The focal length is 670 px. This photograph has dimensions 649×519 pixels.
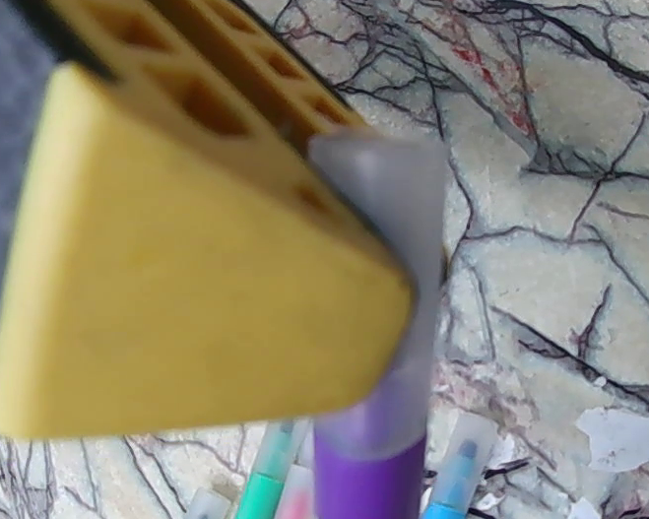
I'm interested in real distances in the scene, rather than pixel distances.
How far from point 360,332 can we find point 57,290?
2.9cm

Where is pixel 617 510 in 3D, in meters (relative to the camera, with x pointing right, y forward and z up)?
(0.103, 0.206, -0.091)

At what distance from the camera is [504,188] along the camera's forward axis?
0.908 feet

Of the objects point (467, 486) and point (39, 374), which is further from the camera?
point (467, 486)

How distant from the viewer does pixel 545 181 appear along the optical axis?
0.271 m

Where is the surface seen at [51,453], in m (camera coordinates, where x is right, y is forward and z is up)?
(-0.140, 0.306, -0.099)

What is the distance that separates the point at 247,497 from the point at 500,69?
22.6 centimetres

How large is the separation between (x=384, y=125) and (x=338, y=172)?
25.4 cm

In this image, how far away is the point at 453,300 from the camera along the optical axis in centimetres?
26.4

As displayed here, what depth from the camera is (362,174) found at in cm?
6.7

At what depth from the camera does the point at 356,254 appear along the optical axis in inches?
2.37

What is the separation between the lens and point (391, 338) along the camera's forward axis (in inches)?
2.57

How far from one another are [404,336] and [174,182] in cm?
2.9

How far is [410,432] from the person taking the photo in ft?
0.241

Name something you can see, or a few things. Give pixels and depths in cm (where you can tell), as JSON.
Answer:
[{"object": "purple pen", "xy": [367, 510], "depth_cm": 7.5}, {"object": "clear pen cap", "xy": [397, 206]}]

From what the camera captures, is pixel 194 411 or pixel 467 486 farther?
pixel 467 486

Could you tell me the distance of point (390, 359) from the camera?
0.220 feet

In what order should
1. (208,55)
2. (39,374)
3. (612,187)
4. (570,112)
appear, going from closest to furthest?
(39,374) → (208,55) → (612,187) → (570,112)
